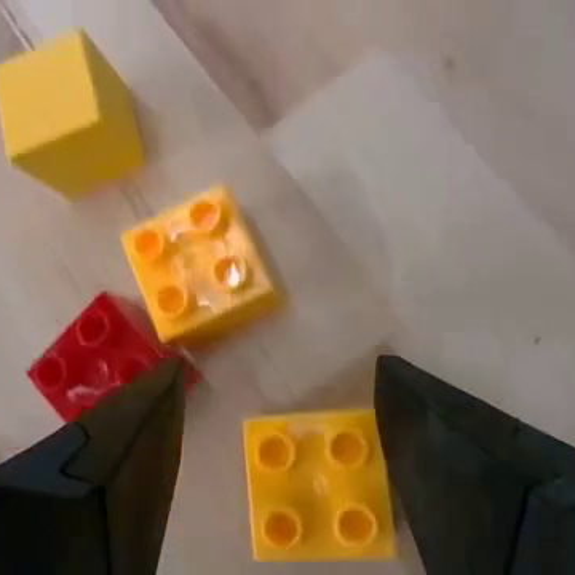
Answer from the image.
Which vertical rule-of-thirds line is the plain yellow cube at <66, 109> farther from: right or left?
right
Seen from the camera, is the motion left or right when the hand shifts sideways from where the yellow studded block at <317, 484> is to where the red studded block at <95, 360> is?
left
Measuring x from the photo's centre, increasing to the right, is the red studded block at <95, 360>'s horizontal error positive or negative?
negative
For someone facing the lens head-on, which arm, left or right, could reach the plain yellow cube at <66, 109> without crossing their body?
right
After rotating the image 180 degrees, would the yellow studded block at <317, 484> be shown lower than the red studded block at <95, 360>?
no
